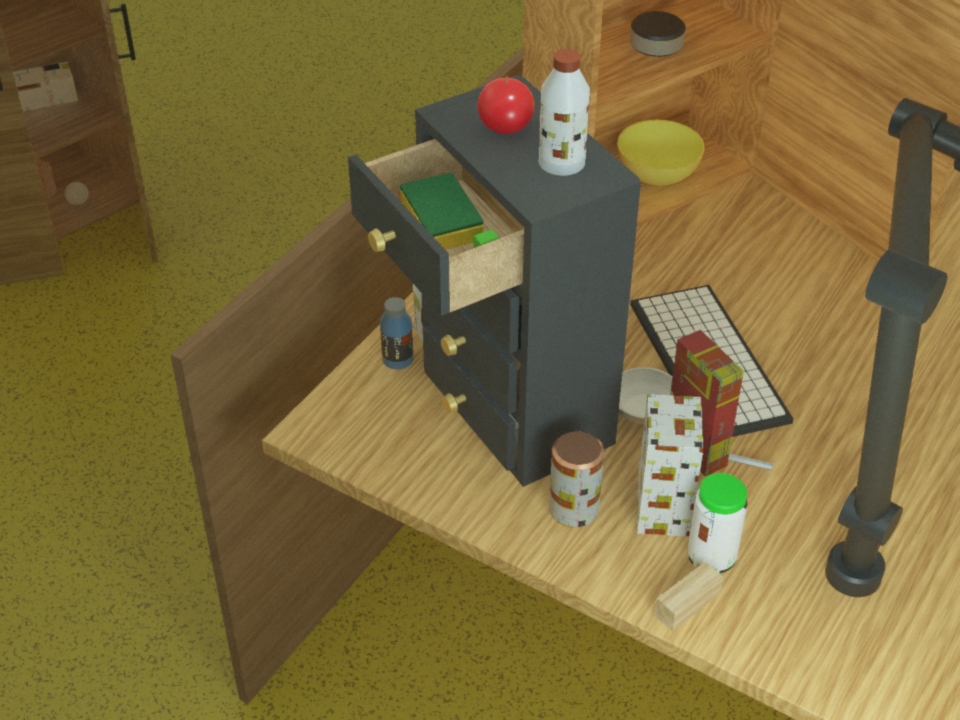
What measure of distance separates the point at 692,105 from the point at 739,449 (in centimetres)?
76.9

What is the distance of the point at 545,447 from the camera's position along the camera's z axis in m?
1.930

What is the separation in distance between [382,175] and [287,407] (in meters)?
0.606

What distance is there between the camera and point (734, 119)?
244.6 cm

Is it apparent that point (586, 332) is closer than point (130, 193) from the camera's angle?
Yes

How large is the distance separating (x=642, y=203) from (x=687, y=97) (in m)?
0.252

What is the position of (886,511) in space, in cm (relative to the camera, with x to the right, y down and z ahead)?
(48.5, 18.1, 173.0)

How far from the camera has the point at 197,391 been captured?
205.8cm

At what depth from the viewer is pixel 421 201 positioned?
1801 millimetres

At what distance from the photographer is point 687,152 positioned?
2.457 meters

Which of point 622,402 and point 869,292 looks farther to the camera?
point 622,402

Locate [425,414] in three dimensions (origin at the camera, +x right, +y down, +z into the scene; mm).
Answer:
(-77, 77, 2058)

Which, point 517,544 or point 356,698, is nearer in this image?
point 517,544

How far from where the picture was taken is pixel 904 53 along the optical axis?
6.812ft

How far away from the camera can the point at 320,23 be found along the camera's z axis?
4253 mm

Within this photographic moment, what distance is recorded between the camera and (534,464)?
76.40 inches

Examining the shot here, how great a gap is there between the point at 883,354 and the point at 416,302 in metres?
0.835
